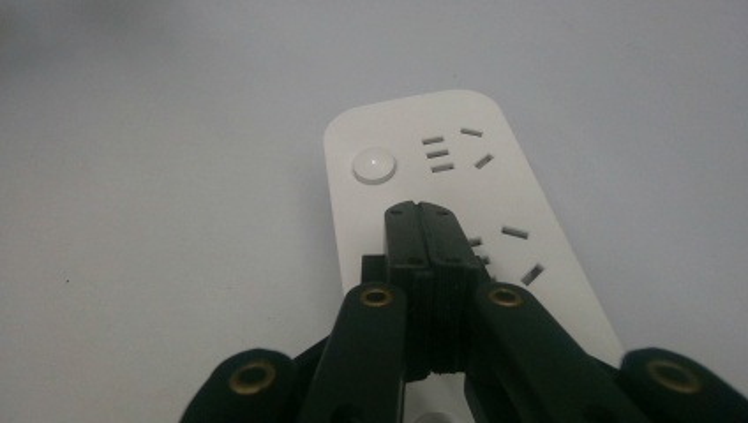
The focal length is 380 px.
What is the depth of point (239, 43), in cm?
23.2
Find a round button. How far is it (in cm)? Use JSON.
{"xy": [374, 164], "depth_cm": 13.4}
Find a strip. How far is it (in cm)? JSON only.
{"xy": [422, 166], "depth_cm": 13.4}
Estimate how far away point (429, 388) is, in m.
0.080
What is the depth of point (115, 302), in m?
0.147
